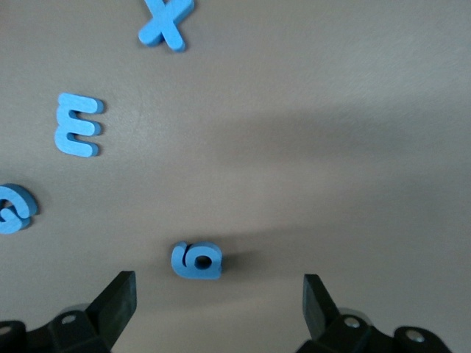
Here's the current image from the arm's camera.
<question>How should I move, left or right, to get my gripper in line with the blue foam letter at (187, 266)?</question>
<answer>left</answer>
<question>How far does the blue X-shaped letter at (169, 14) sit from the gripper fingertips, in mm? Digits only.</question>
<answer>160</answer>
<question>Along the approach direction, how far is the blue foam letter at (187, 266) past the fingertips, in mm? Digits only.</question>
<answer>27</answer>
